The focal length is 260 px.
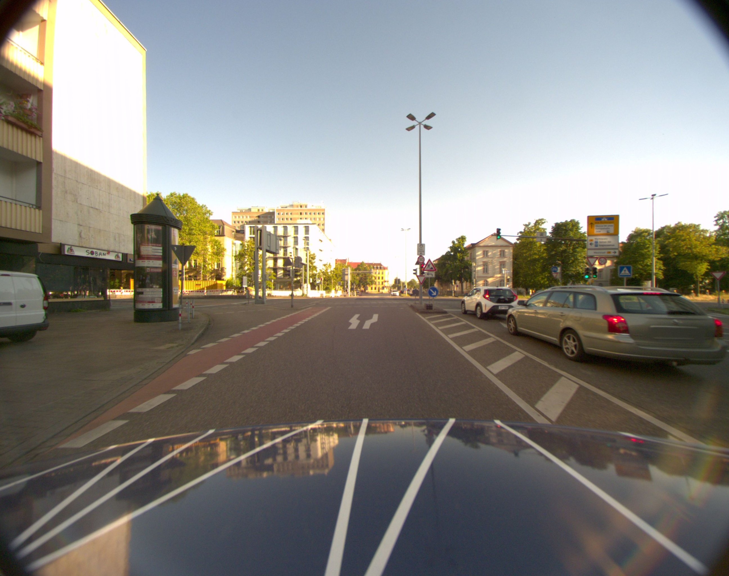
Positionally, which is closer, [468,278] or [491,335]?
[491,335]

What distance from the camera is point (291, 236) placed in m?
66.4

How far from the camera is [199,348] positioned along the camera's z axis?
7378 mm

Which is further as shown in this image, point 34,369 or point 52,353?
point 52,353

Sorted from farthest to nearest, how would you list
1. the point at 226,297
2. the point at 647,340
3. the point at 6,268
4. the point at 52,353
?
the point at 226,297
the point at 6,268
the point at 52,353
the point at 647,340

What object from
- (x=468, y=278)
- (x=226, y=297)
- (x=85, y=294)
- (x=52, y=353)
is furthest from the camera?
(x=468, y=278)

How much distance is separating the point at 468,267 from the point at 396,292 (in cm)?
2105

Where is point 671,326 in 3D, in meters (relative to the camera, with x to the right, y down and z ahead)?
(4.73, 0.55, 3.96)

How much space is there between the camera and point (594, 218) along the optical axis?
62.6ft

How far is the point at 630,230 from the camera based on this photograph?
7507 cm

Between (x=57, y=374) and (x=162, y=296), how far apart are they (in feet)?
20.7

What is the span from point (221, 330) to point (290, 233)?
60.2m

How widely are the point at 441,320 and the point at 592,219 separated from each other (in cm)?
1666

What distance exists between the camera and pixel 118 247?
1600cm

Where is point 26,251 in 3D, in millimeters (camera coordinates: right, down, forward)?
(-12922, -1483, 9740)

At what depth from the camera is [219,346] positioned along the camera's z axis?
7533 mm

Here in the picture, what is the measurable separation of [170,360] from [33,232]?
370 inches

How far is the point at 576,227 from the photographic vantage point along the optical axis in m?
52.9

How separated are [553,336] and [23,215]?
57.3 ft

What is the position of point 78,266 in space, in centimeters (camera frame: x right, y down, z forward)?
(-1552, -130, 1382)

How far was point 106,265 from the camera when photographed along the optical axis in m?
15.3

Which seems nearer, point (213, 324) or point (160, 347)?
point (160, 347)

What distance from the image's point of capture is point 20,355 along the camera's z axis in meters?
5.95
